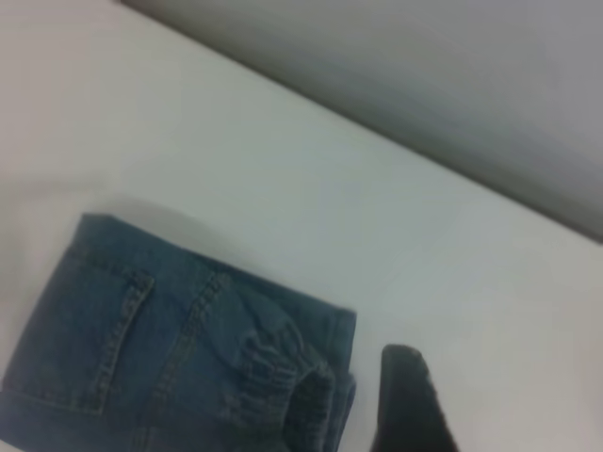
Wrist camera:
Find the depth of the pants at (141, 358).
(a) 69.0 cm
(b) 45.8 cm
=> b
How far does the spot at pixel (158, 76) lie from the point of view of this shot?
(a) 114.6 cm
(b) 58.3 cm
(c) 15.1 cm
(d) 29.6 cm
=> b
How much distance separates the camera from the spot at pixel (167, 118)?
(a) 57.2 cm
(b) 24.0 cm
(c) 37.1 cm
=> a
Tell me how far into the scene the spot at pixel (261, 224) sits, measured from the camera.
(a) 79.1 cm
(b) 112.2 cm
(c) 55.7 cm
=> c
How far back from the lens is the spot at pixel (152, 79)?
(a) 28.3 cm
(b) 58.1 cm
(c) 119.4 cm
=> b
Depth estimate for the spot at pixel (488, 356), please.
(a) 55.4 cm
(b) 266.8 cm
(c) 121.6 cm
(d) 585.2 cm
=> a
